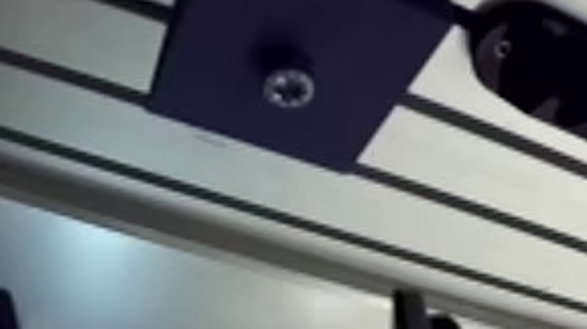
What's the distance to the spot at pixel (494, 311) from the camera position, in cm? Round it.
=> 46 cm.
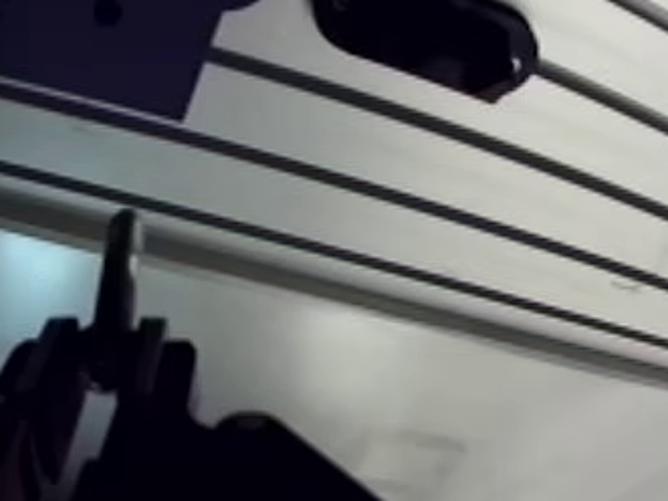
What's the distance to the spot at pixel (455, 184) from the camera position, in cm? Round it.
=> 40 cm.
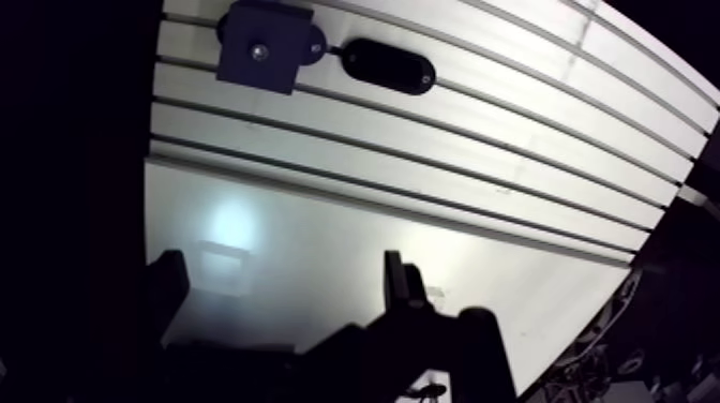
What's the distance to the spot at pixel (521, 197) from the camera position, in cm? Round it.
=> 53 cm.
